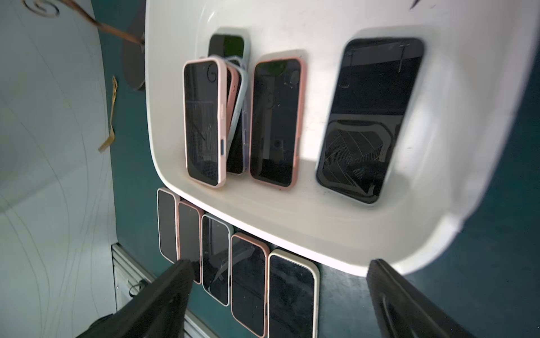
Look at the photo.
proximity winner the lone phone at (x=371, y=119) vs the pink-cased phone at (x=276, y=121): The lone phone
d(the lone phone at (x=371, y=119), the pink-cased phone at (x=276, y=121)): 11.0 cm
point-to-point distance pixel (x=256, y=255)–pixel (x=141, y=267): 45.6 cm
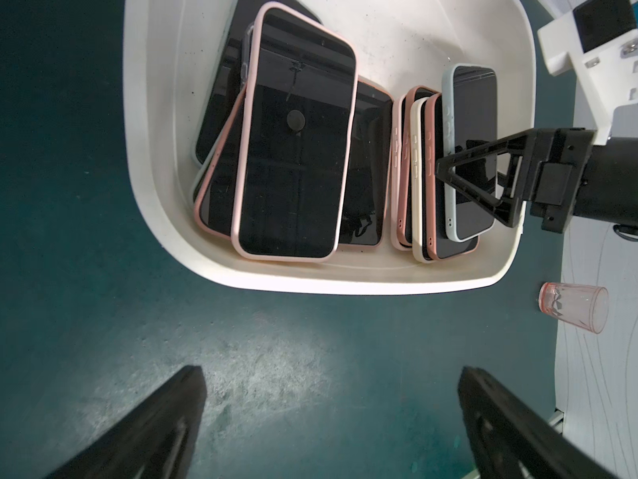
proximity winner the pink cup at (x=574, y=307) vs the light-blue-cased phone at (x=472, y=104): The light-blue-cased phone
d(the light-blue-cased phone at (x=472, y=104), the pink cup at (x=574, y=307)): 40.0 cm
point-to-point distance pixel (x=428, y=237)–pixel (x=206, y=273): 20.3 cm
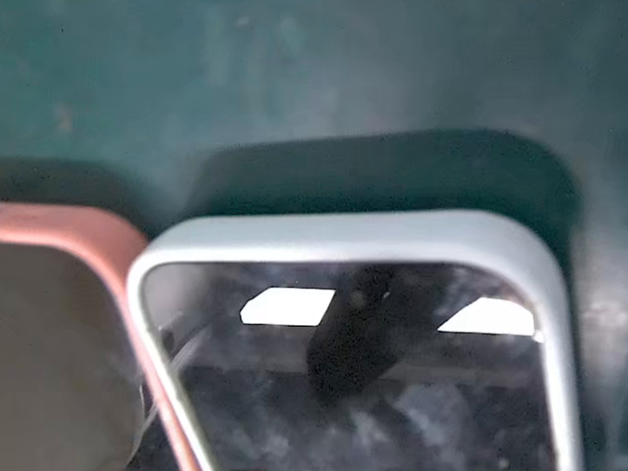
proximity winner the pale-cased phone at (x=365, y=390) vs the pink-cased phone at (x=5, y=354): The pale-cased phone
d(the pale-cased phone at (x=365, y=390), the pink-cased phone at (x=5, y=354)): 8.5 cm
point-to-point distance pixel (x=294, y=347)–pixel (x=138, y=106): 4.7 cm
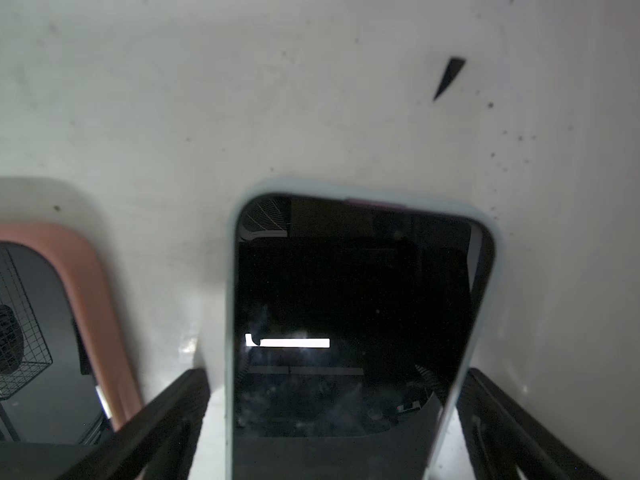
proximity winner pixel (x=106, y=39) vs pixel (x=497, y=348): Pixel (x=106, y=39)
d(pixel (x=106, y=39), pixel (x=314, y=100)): 5.3 cm
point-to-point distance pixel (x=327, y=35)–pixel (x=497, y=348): 10.7 cm
